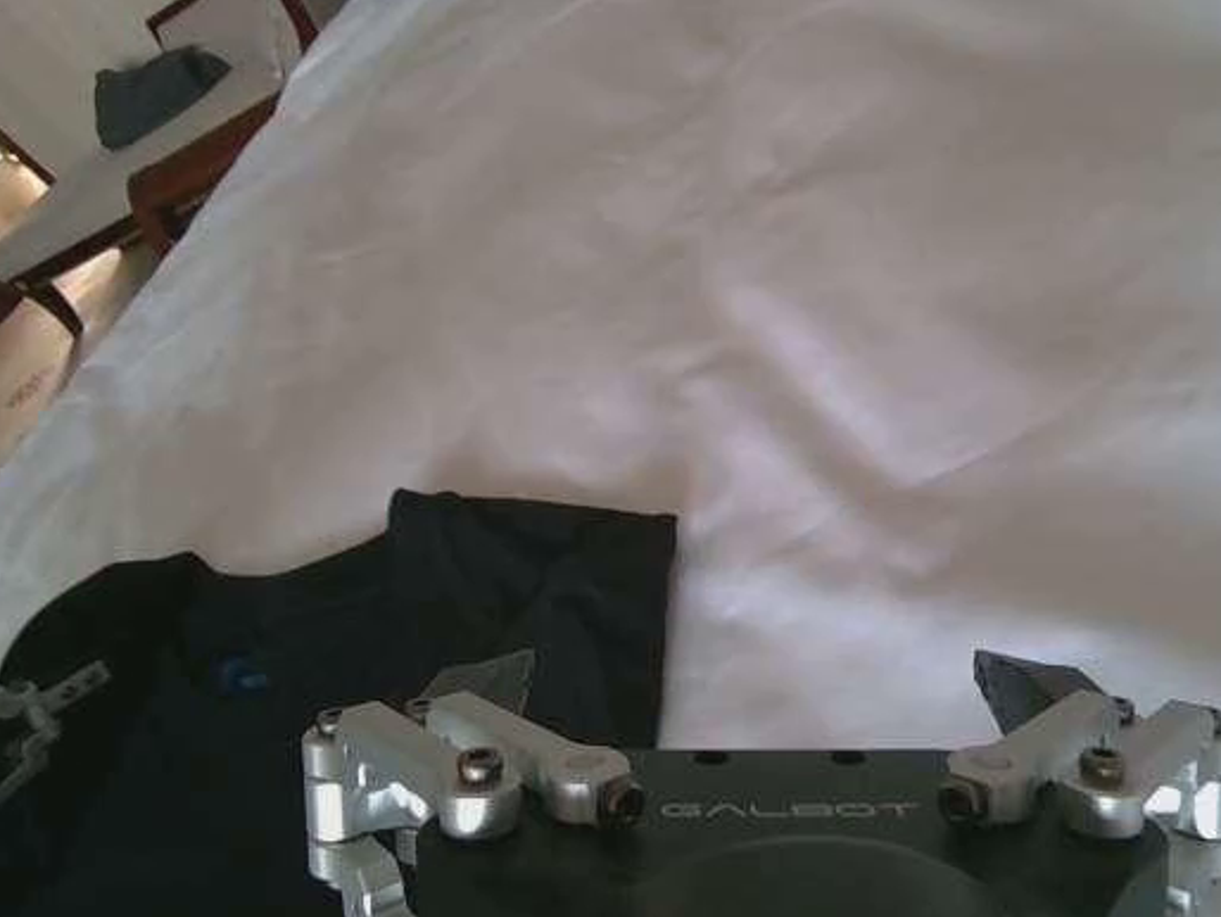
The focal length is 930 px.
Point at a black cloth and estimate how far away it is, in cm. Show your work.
Position in the image: (138, 98)
Opposite edges: (96, 113), (222, 76)
Apparent size = sqrt((222 - 96)^2 + (113 - 76)^2) = 131 px
Physical size ≈ 42.6 cm
Distance = focal length * physical size / apparent size = 930 * 42.6 / 131 = 302.4 cm
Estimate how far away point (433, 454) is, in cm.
42.0
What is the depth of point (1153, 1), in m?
0.376
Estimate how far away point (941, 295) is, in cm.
33.4
